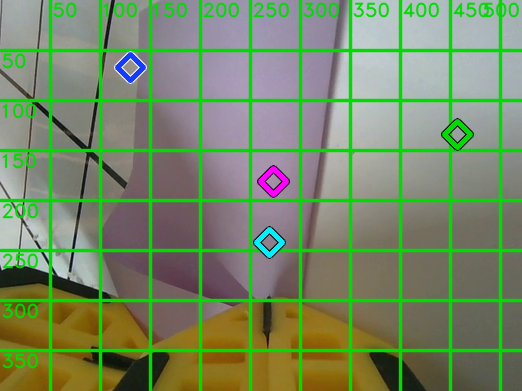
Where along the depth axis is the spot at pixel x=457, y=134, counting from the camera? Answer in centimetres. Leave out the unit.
6.8
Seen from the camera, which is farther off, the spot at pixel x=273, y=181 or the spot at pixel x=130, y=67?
spot at pixel x=130, y=67
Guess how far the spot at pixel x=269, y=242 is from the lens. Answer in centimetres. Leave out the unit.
10.1
